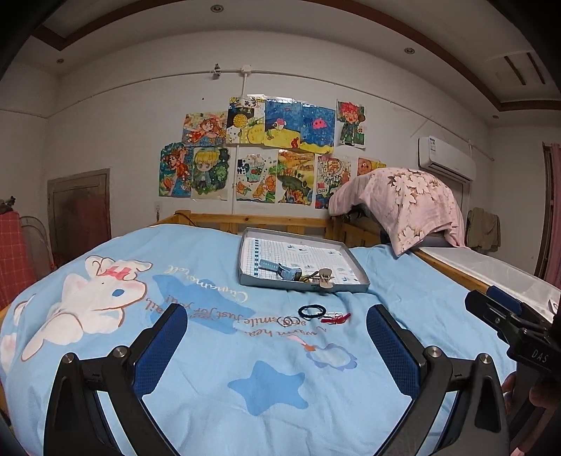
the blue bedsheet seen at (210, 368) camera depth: 23.1 cm
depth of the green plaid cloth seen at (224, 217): Not visible
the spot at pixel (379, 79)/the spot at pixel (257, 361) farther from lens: The spot at pixel (379, 79)
